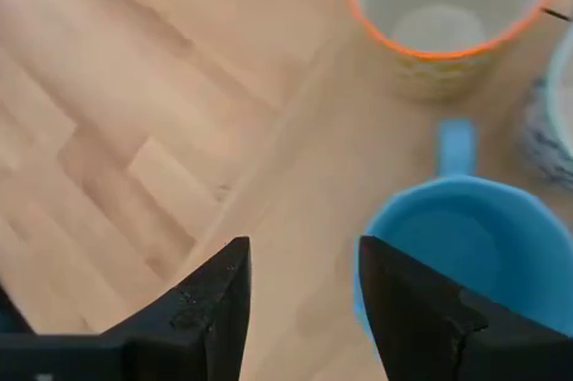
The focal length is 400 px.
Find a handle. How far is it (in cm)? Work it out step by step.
Pixel: (455, 130)
Edge pixels: (439, 147), (475, 147)
Apparent size = 475 - 439 = 36 px
True size ≈ 1.5 cm
Depth = focal length * true size / apparent size = 400 * 1.5 / 36 = 16.7 cm
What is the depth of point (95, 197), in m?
0.399
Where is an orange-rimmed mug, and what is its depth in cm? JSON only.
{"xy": [444, 10], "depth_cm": 26.2}
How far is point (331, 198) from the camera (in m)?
0.278
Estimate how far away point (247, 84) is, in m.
0.353
